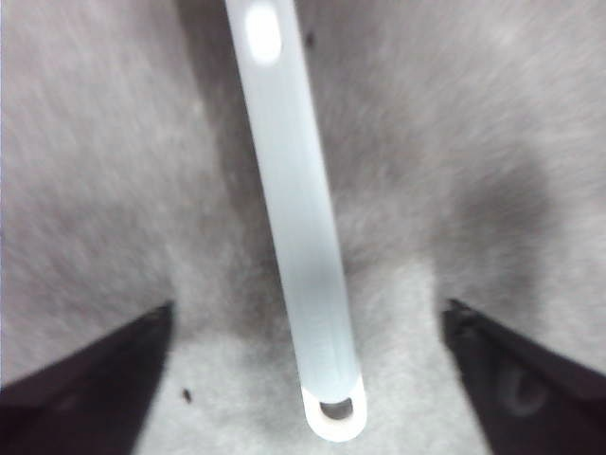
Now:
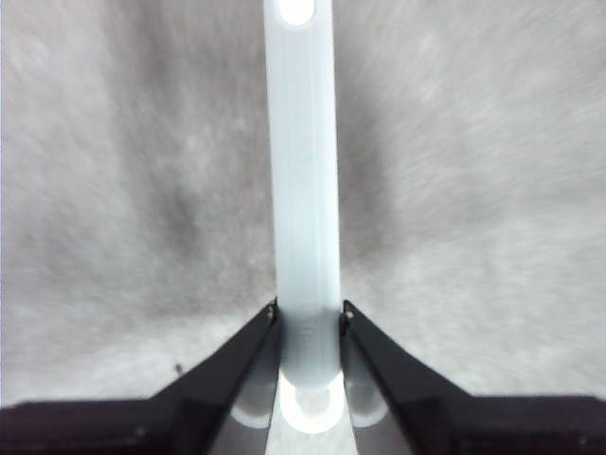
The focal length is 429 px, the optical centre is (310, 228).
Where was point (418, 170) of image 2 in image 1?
[493, 138]
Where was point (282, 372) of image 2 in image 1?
moved
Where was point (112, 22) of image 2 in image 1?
out of view
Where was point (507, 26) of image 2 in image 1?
out of view
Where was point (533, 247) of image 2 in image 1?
out of view
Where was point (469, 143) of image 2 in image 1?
[560, 102]
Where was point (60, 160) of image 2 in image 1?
[33, 131]
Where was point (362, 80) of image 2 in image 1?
[419, 18]
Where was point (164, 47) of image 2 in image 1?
out of view
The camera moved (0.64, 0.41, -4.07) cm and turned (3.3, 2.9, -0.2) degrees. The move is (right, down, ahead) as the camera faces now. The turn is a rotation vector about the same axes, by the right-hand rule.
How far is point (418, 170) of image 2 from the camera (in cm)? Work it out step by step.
Same point in image 1: (493, 138)
Lens distortion: small
With the camera's turn undone = (493, 138) rotated by (-3.3, -2.9, 0.2) degrees = (466, 166)
Disparity in x = 466 − 418 = 48 px
Pixels from centre = 466 − 310 = 156 px
Depth = (focal length × move right − pixels from centre × move ahead) / disparity = (429 × 0.64 − 156 × (-4.07)) / 48 = (274.56 − (-634.92)) / 48 = 909.48 / 48 = 18.9 cm
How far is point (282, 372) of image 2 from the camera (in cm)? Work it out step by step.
Same point in image 1: it moved, so can't triangulate
Estimated depth ≈ 12.2 cm
